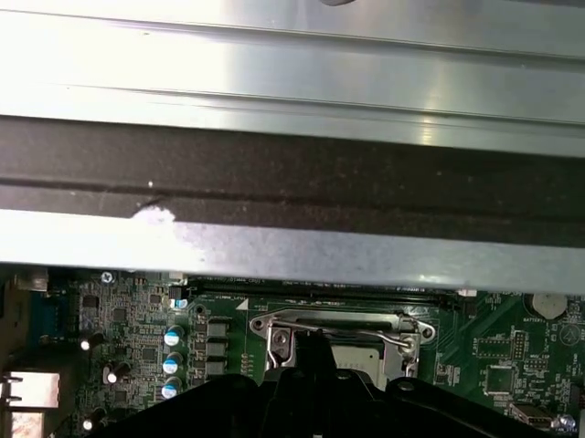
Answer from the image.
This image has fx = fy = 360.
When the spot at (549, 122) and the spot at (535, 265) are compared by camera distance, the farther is the spot at (549, 122).
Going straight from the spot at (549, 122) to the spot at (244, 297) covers 21 centimetres.
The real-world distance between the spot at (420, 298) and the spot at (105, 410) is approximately 18 centimetres.
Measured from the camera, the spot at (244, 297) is 20 centimetres away.
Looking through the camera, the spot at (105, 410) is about 20 centimetres away.
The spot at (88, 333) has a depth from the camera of 19 centimetres.
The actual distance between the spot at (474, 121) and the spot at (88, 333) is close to 25 centimetres.
